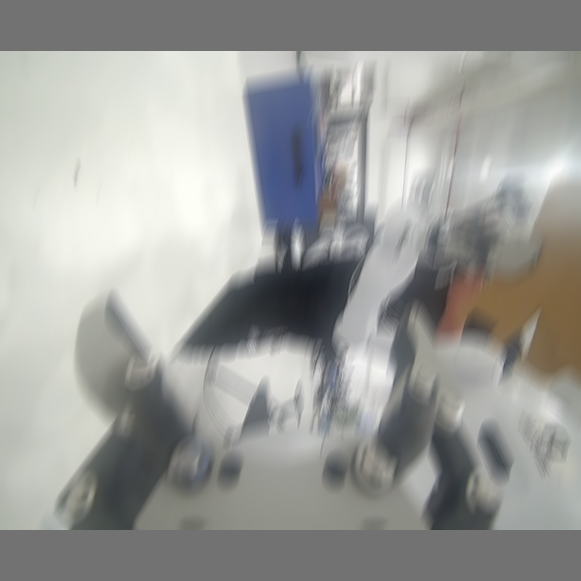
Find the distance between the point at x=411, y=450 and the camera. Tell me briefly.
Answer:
Approximately 2.5 in.
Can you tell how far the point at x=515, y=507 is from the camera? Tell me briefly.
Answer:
About 10.6 in from the camera.
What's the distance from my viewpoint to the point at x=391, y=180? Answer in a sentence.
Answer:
Its depth is about 268.9 in.
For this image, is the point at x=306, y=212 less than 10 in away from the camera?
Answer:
no
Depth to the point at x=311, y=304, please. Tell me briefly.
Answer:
34.1 in or so.
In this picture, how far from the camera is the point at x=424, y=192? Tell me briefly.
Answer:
About 267.1 in from the camera.
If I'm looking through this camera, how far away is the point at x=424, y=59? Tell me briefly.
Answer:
Approximately 177.8 in.
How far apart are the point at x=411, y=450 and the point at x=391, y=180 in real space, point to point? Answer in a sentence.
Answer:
My estimate is 311.3 in.
